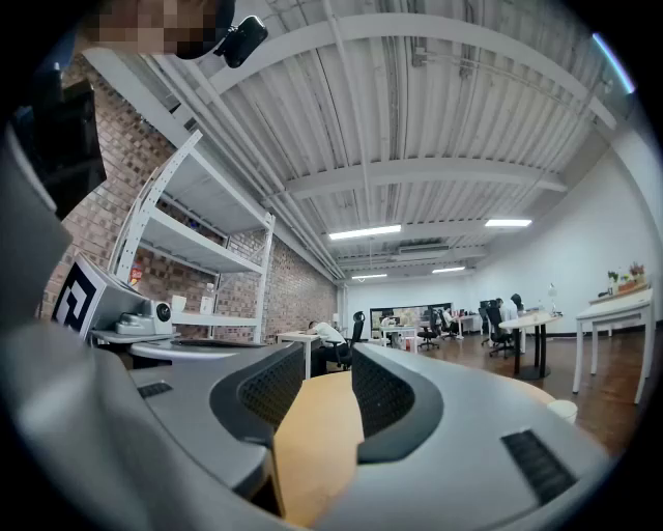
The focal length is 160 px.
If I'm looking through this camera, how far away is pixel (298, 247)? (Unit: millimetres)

3126 millimetres

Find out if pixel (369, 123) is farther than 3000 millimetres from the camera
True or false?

false

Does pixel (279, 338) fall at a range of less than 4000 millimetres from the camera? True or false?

true

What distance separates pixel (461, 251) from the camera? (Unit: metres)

3.745 metres

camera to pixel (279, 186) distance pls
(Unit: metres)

1.645 metres

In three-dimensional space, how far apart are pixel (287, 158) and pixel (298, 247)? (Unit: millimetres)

1751 millimetres

